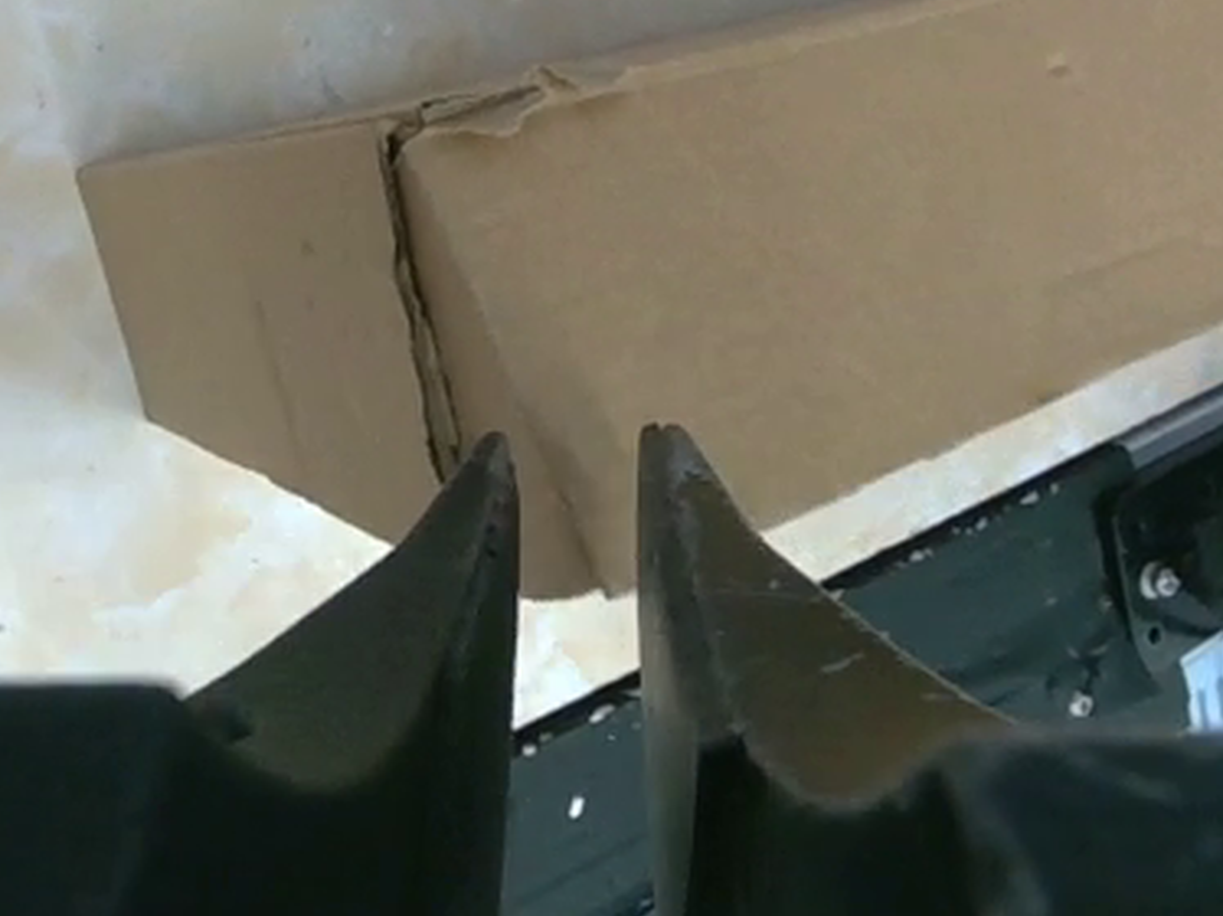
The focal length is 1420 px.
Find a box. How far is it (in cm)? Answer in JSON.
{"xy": [809, 233], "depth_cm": 18.8}
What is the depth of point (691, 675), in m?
0.087
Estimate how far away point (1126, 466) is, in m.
0.505
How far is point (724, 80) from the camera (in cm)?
18.8
